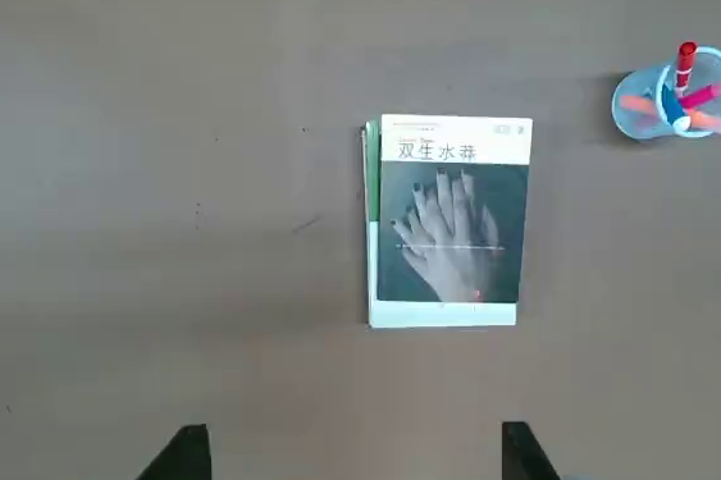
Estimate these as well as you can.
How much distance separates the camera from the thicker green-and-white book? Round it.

I'd say 57 cm.

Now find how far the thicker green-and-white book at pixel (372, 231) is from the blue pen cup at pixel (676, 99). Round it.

Straight line: 36 cm.

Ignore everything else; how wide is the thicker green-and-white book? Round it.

Maybe 18 cm.

